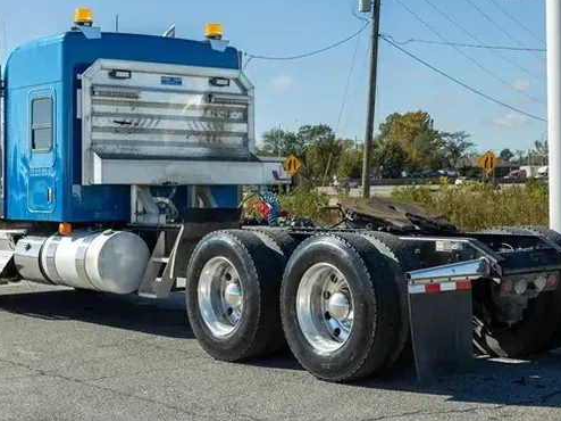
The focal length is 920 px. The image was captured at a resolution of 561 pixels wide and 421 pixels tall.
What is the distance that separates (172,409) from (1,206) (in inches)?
234

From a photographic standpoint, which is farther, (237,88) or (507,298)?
(237,88)

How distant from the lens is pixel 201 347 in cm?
871

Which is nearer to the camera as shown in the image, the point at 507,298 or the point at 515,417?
the point at 515,417

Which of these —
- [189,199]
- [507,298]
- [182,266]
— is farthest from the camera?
[189,199]

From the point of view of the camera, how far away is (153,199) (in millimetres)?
10886

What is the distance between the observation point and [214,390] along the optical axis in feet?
23.0

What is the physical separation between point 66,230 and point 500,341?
5009 millimetres

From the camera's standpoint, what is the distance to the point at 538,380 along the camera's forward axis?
7.20 m

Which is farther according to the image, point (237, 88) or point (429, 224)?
point (237, 88)

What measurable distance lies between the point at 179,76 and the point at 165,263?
8.18 ft

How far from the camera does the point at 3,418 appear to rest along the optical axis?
244 inches

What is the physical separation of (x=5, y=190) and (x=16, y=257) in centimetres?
97

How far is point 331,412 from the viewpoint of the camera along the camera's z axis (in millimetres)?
6282

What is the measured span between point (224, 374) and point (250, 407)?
46.8 inches

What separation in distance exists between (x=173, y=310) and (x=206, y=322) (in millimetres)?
3333

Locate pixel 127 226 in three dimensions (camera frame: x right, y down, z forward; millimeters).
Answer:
(-1763, 190, 10631)

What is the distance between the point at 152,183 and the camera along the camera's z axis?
10617 mm

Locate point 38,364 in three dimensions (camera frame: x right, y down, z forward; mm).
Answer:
(-2121, 1346, 8071)

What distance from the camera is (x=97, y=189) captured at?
10531mm

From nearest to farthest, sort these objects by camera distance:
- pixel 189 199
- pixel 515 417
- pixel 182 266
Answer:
pixel 515 417 → pixel 182 266 → pixel 189 199

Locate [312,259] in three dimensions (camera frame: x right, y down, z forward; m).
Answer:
(0.26, 0.40, 7.43)

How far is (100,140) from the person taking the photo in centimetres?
1040
